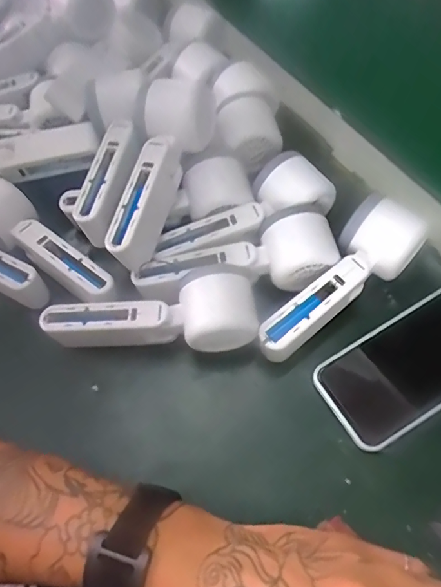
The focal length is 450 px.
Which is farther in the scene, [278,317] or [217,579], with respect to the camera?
[278,317]

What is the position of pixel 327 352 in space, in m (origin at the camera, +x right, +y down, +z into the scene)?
(0.087, 0.048, 0.366)

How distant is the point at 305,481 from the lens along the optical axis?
33.0cm

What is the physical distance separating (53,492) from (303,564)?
0.15 metres

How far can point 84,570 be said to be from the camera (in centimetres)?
24.8

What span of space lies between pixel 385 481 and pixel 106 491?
0.20m

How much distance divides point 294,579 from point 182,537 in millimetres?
65

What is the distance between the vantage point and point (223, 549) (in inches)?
9.70

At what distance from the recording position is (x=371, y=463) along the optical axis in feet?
1.09

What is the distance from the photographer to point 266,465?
33.7 cm

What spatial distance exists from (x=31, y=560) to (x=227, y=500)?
0.13 meters

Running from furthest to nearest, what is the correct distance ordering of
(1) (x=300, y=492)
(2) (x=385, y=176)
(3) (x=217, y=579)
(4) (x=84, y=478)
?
(2) (x=385, y=176)
(1) (x=300, y=492)
(4) (x=84, y=478)
(3) (x=217, y=579)

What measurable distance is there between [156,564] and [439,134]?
53.1 centimetres

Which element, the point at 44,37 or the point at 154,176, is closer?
the point at 154,176

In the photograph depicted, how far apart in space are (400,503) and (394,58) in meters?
0.45

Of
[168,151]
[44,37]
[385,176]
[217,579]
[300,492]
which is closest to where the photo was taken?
[217,579]

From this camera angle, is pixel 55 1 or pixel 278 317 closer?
pixel 278 317

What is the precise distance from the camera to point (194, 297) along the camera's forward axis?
34.8cm

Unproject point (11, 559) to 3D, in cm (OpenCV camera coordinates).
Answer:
(-12.1, 15.5, 26.1)

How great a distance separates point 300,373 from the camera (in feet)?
1.20

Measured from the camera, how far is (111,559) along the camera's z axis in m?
0.24

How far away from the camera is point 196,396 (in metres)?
0.36

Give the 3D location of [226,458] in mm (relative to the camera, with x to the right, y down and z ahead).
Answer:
(5, 125, 342)
